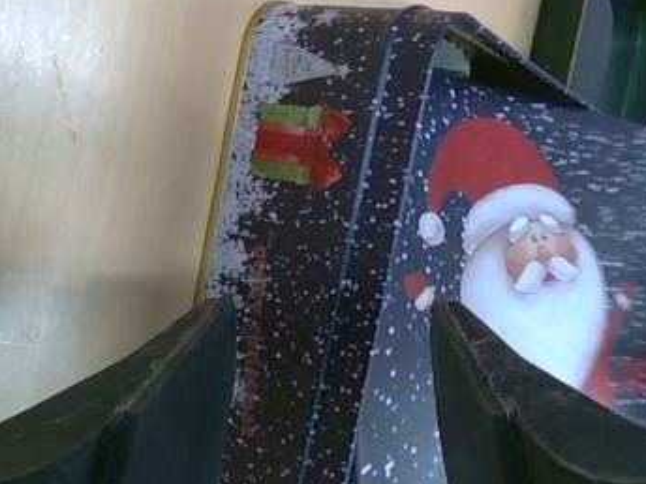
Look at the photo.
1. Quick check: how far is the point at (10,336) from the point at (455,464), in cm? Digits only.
9.5
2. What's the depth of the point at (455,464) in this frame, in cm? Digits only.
11.3
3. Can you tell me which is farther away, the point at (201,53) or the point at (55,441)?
point at (201,53)
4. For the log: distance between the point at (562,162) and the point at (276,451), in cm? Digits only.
14.3
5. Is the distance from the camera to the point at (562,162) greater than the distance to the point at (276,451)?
Yes
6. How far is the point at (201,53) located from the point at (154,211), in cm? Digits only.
4.0
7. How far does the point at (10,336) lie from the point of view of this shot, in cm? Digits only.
15.4
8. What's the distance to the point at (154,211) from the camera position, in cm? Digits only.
17.7
